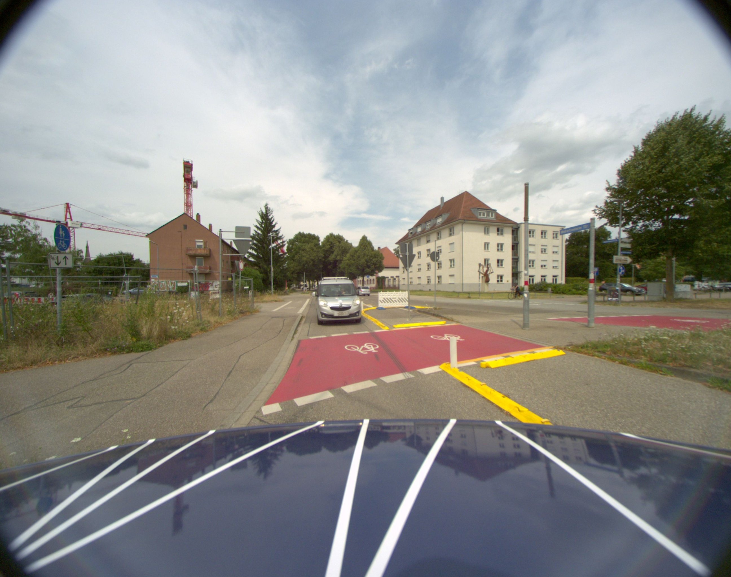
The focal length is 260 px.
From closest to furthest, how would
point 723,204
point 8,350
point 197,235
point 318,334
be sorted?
1. point 8,350
2. point 318,334
3. point 723,204
4. point 197,235

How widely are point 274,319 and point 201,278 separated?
36.4 metres

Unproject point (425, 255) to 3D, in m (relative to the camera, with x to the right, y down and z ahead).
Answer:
(11.93, -7.17, 51.90)

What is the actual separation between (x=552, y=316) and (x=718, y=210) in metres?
13.1

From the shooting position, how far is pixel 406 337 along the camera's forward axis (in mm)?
7580

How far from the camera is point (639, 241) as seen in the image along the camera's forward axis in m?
17.8

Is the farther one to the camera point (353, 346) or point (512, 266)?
point (512, 266)

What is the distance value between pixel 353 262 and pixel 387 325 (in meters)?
40.3

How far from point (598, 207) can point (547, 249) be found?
33227 mm

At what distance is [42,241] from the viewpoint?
44014mm

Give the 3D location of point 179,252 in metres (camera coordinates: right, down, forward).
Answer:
(-29.04, -6.05, 39.80)

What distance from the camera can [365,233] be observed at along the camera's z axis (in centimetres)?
5045

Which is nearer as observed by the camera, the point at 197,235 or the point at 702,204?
the point at 702,204

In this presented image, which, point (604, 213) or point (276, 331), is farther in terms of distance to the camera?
point (604, 213)

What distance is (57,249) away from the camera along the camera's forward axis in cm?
4494

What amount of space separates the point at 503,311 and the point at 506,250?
35.2 m

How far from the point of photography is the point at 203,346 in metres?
6.77

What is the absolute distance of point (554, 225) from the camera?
155 ft

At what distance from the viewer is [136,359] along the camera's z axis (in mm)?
5643

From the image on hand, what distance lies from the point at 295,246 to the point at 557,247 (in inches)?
2433

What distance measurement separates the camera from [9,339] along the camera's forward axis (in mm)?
5035

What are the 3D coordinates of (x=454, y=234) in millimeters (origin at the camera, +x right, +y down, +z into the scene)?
(14639, -9564, 43020)

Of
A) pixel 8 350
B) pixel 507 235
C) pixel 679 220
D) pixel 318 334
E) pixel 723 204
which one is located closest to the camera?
pixel 8 350
